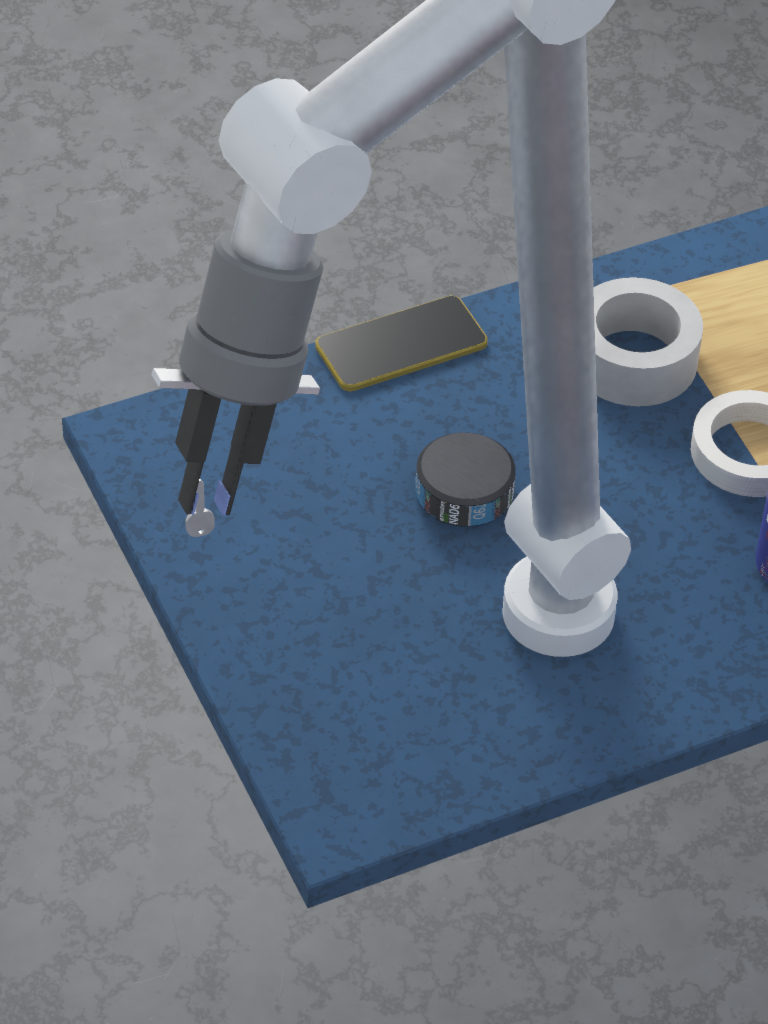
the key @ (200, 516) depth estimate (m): 1.98
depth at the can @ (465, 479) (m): 2.40
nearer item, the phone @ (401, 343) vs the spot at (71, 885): phone @ (401, 343)
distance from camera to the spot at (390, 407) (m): 2.50
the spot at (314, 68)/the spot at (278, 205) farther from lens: spot at (314, 68)
